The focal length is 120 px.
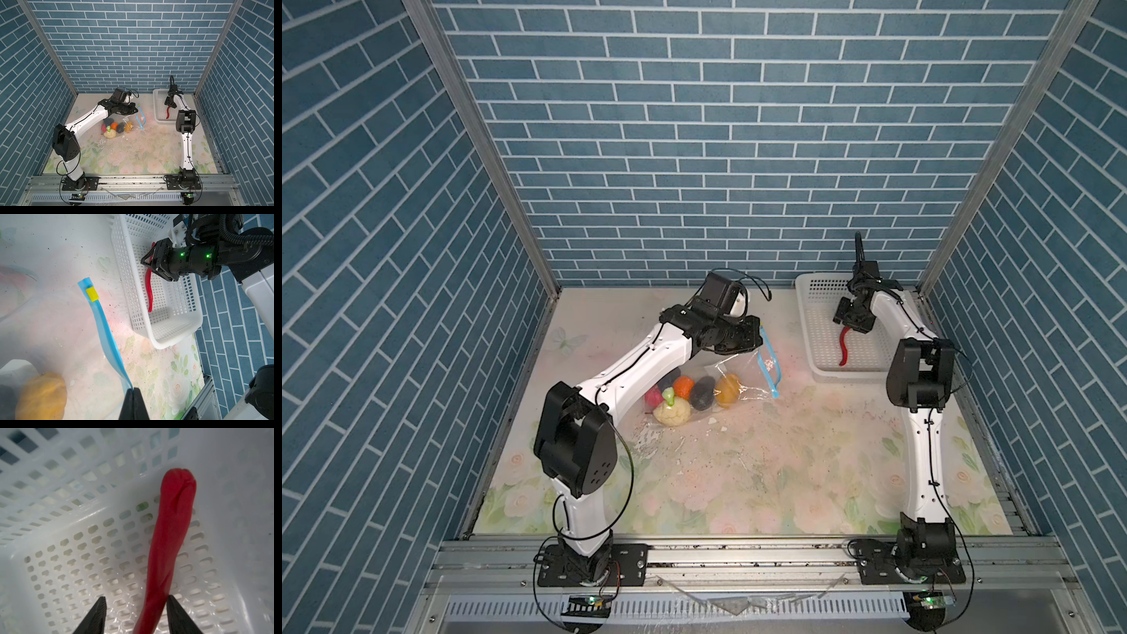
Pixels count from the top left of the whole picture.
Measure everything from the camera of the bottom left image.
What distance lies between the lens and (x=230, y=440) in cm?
7.2

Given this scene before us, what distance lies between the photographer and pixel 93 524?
0.354 feet

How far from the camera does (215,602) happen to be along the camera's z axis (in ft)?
0.31

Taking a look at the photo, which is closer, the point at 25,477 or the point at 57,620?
the point at 25,477

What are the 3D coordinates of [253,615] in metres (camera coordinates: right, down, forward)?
(0.087, 0.059, 0.085)

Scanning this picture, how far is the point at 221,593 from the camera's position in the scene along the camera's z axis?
0.301 feet

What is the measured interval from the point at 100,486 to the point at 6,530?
0.280 ft

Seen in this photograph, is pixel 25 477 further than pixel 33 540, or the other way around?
pixel 33 540

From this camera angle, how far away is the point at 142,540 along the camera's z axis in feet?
0.33

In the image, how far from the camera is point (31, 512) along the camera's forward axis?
85 millimetres

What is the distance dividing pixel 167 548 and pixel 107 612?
0.09 metres

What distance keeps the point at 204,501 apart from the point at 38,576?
0.17 meters

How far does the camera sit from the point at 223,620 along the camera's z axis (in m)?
0.09

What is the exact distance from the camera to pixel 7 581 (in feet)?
0.38

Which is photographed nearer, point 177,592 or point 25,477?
point 25,477

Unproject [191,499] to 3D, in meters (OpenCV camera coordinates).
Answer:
(0.037, -0.020, 0.082)

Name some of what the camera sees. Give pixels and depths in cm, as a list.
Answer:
- white basket (74, 552): 11.3 cm
- red chili (167, 542): 8.1 cm

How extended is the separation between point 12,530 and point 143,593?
4.83 inches
